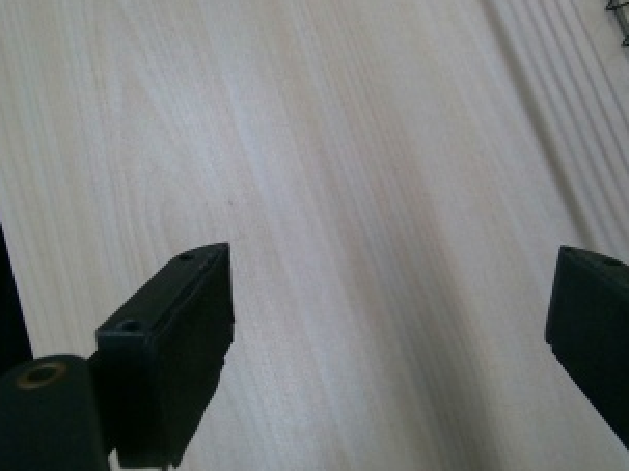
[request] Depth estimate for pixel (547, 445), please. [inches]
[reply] 5.6 inches, roughly.
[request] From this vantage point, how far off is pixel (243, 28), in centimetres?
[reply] About 17.6 centimetres from the camera.
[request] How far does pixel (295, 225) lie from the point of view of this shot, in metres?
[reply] That's 0.166 metres.
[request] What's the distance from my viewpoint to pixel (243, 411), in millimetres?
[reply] 164 millimetres, roughly.
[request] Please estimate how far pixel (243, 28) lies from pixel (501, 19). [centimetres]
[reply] Best guess: 9.6 centimetres.
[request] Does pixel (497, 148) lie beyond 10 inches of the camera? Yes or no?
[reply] No.
